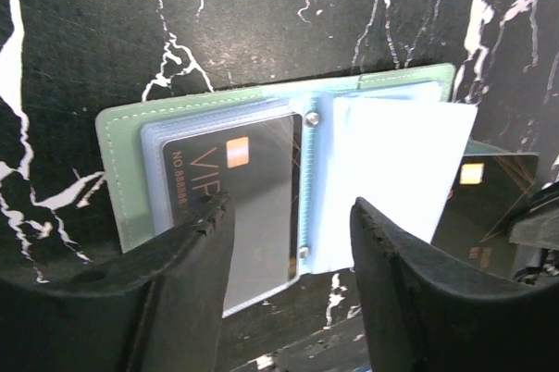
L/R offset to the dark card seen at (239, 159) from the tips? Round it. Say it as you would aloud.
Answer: Left by two centimetres
